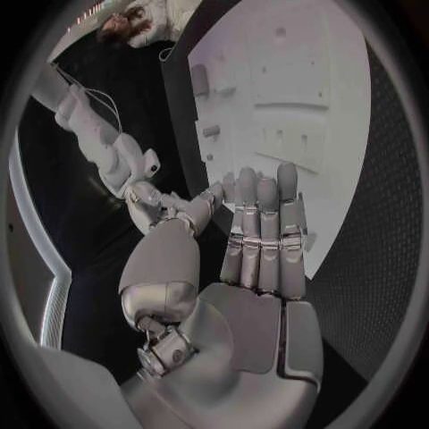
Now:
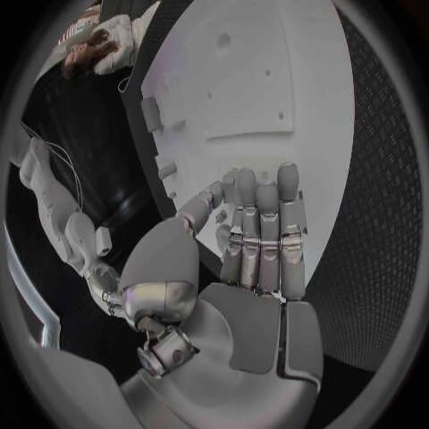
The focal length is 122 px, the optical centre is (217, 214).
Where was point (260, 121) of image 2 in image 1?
[304, 95]
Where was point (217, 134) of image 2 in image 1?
[266, 101]
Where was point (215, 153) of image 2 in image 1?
[262, 118]
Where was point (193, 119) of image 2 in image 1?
[243, 87]
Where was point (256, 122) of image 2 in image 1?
[300, 96]
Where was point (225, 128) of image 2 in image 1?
[274, 97]
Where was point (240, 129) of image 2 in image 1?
[287, 99]
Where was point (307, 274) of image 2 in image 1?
[330, 242]
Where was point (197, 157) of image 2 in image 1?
[242, 121]
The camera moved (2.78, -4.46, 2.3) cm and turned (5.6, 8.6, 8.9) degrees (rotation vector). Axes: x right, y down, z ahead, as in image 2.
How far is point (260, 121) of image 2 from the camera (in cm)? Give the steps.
Same point in image 1: (304, 95)
Lens distortion: too large to triangulate
Estimated depth ~ 9.2 cm
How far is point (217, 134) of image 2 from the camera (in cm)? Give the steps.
Same point in image 1: (266, 101)
Lens distortion: too large to triangulate
Estimated depth ~ 13.0 cm
